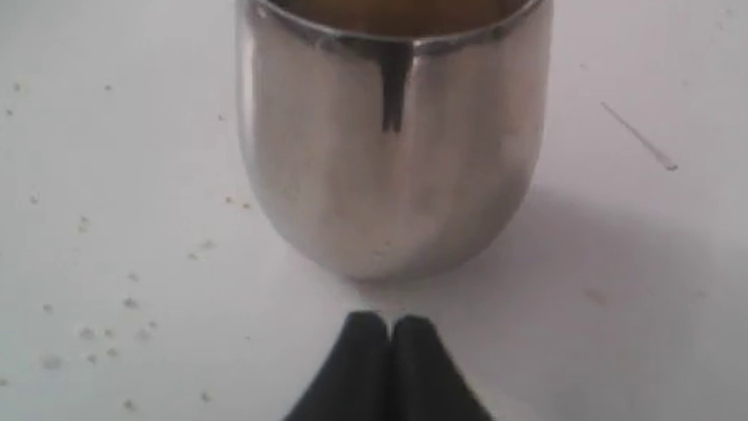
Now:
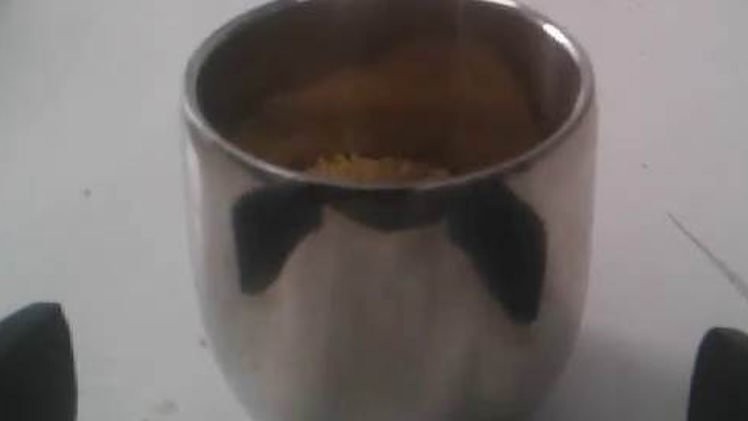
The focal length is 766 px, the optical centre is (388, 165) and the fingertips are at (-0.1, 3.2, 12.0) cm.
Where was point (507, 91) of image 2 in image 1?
out of view
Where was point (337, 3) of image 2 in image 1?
out of view
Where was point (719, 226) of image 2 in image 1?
[642, 111]
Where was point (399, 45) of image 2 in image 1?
out of view
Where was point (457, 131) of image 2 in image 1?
[442, 25]
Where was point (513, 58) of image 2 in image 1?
out of view
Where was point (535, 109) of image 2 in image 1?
[502, 6]
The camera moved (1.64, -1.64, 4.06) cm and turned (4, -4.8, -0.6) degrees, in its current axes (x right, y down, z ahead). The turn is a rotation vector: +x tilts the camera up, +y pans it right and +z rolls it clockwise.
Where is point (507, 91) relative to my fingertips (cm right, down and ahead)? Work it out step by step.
Same point in image 1: out of view, so can't triangulate
Depth by eye ≈ 16.5 cm
Right of the camera = (x - centre x) * depth / focal length = (507 - 388) * 16.5 / 766 = 2.6 cm
Down from the camera = (y - centre y) * depth / focal length = (91 - 165) * 16.5 / 766 = -1.6 cm
From the fingertips = (right, down, depth) - fingertips = (2.6, -1.6, 16.5) - (-0.1, 3.2, 12.0) = (2.7, -4.8, 4.5) cm
Between the fingers? no
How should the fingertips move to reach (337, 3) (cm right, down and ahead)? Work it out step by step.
Same point in image 1: out of view, so can't triangulate
Depth by eye ≈ 16.0 cm
Right of the camera = (x - centre x) * depth / focal length = (337 - 388) * 16.0 / 766 = -1.1 cm
Down from the camera = (y - centre y) * depth / focal length = (3 - 165) * 16.0 / 766 = -3.4 cm
From the fingertips = (right, down, depth) - fingertips = (-1.1, -3.4, 16.0) - (-0.1, 3.2, 12.0) = (-1.0, -6.6, 4.0) cm
Between the fingers? no
